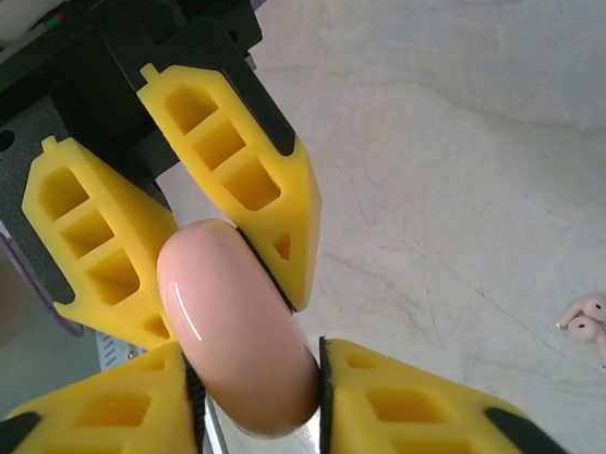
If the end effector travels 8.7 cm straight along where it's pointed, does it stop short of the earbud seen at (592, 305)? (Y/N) Y.
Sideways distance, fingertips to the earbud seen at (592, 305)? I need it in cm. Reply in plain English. The left/right gap between the gripper fingers and the earbud seen at (592, 305) measures 22.0 cm to the right.
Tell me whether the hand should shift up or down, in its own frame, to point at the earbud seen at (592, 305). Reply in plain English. To aim directly at the earbud seen at (592, 305), the end effector must shift, in its own frame, down.
